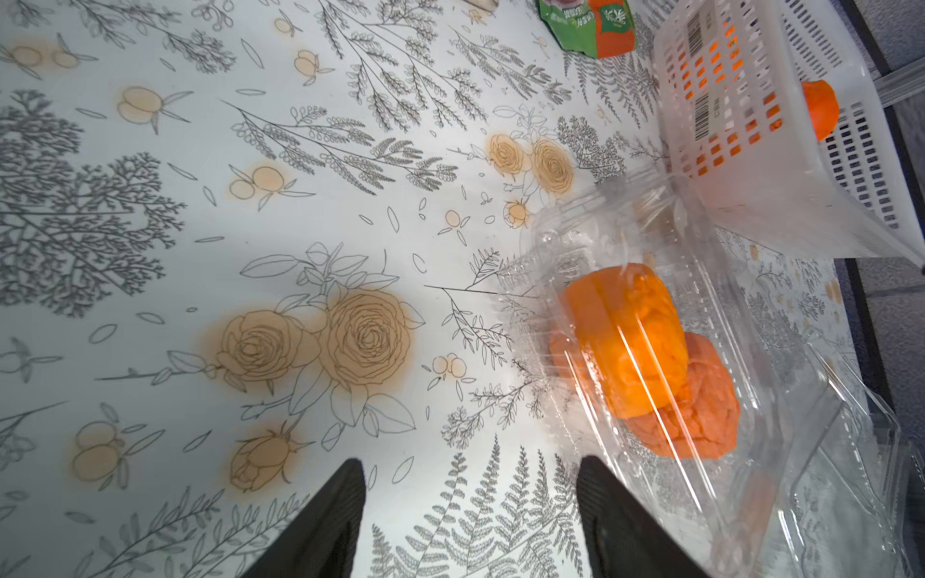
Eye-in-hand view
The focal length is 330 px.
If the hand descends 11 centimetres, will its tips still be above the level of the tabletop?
No
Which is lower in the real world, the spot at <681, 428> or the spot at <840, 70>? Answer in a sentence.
It's the spot at <681, 428>.
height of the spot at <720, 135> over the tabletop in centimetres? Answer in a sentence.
It's 5.7 centimetres up.
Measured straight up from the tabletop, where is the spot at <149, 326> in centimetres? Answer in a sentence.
It's 0.0 centimetres up.
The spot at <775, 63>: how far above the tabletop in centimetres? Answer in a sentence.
It's 10.0 centimetres up.
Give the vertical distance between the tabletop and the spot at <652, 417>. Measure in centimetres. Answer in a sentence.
Its height is 4.3 centimetres.
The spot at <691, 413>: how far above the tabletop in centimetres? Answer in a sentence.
It's 5.2 centimetres up.
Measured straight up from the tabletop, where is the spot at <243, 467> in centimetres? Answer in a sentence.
Its height is 0.0 centimetres.
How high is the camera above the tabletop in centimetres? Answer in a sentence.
It's 15.2 centimetres up.
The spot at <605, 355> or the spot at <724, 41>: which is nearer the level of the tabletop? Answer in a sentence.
It's the spot at <605, 355>.
